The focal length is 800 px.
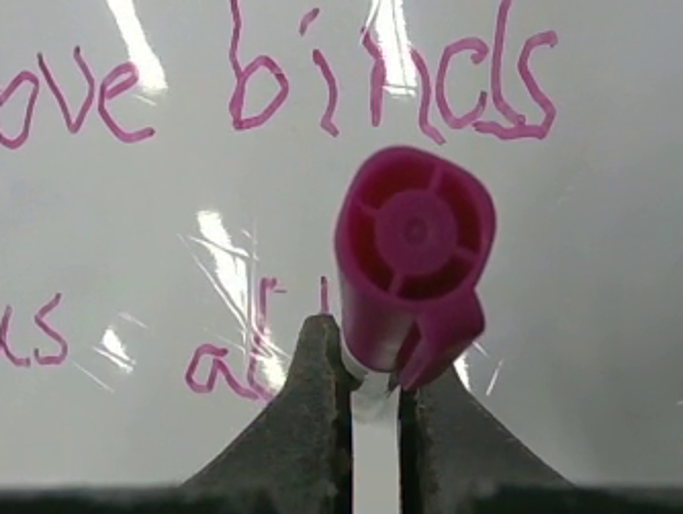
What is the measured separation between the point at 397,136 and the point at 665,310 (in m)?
0.074

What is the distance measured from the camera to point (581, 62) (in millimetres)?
170

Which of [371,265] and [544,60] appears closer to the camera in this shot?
[371,265]

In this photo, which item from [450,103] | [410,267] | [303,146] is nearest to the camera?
[410,267]

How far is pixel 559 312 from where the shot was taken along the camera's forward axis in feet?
0.603

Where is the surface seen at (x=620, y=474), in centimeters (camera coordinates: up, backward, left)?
(-5.1, -18.4, -6.5)

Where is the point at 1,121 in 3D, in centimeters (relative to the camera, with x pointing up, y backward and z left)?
(4.3, -26.0, 10.8)

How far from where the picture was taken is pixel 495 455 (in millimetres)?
87

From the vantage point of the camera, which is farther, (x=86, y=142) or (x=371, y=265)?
(x=86, y=142)

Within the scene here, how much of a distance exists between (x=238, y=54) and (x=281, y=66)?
14 mm

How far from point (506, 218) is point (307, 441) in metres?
0.108

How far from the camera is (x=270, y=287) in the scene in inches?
8.73

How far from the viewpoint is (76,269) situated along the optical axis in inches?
10.10

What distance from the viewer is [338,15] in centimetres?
19.6

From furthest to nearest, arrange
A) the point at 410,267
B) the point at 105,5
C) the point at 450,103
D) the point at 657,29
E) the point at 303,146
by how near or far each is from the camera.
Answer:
the point at 105,5 → the point at 303,146 → the point at 450,103 → the point at 657,29 → the point at 410,267

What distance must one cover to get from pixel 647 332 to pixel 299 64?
0.351 feet

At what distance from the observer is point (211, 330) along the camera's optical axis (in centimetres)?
23.5

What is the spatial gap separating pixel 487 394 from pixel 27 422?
0.553 ft

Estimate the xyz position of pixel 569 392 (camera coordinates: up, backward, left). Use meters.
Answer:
(-0.032, -0.186, -0.054)

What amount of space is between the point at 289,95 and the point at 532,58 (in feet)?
0.212

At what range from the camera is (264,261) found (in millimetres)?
221

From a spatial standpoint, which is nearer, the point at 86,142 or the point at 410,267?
the point at 410,267

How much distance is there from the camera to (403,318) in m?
0.067
